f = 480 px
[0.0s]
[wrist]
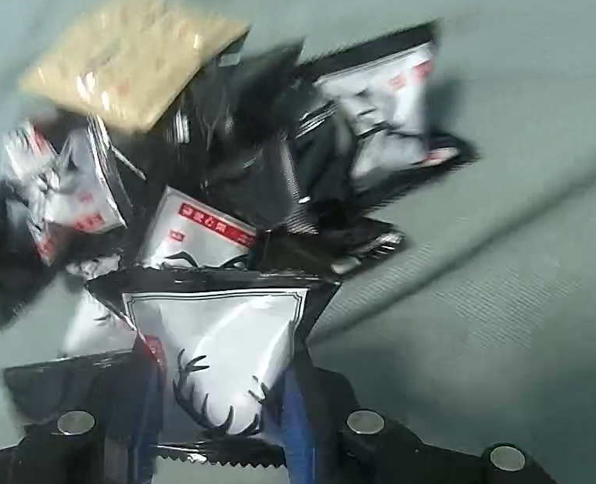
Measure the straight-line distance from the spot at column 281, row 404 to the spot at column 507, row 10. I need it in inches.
7 in
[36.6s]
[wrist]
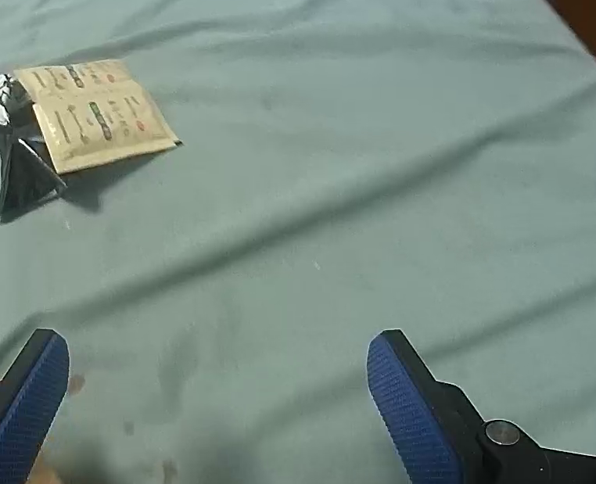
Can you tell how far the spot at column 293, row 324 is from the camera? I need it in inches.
7 in
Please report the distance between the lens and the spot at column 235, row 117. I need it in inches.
10 in
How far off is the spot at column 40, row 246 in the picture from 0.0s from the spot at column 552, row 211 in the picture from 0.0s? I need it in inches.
8 in
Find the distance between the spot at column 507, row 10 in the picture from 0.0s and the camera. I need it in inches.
7 in
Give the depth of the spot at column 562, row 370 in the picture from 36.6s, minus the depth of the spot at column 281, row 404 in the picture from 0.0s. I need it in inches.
3 in
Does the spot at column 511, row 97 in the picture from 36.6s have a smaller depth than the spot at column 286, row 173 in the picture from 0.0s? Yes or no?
no
